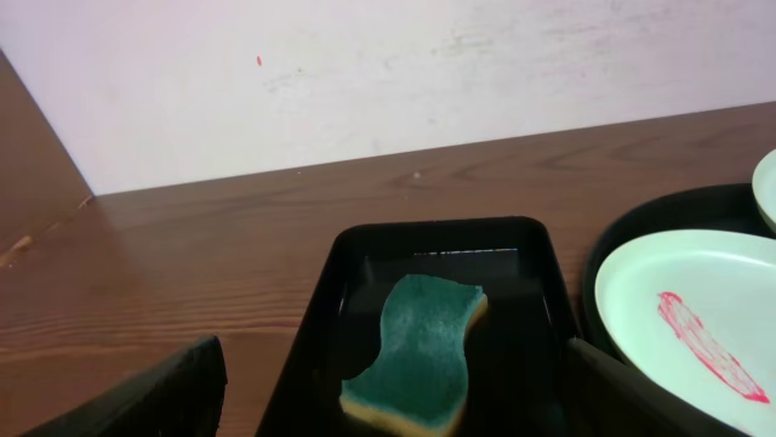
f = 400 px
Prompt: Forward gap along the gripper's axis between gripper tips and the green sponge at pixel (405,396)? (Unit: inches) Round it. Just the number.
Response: 4

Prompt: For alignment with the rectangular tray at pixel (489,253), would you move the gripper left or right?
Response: right

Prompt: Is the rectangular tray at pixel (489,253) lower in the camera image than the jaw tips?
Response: no

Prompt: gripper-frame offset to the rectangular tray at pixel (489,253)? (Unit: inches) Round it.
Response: 4 right; 5 down; 10 forward

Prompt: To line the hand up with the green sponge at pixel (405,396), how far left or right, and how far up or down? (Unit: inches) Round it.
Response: 0 right; 5 down

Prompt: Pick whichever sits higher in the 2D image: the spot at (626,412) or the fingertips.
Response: the fingertips

